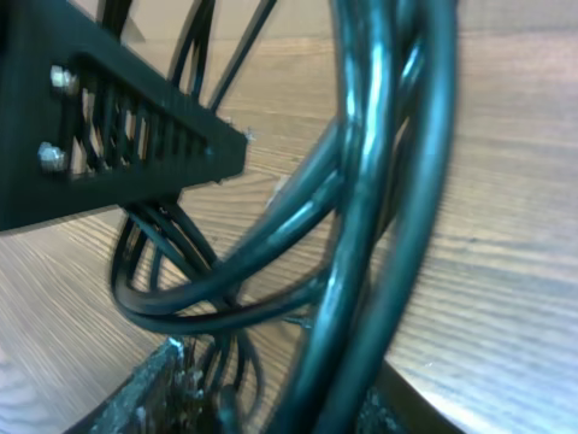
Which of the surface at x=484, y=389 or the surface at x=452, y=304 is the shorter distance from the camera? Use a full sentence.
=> Of the surface at x=452, y=304 and the surface at x=484, y=389, the one nearer the lens is the surface at x=484, y=389.
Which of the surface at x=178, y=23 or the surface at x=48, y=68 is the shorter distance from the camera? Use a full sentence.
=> Of the surface at x=48, y=68 and the surface at x=178, y=23, the one nearer the lens is the surface at x=48, y=68.
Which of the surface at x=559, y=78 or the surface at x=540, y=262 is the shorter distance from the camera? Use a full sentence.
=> Of the surface at x=540, y=262 and the surface at x=559, y=78, the one nearer the lens is the surface at x=540, y=262.
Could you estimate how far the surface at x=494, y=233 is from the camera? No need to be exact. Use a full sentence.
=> The surface at x=494, y=233 has a depth from the camera of 283mm.
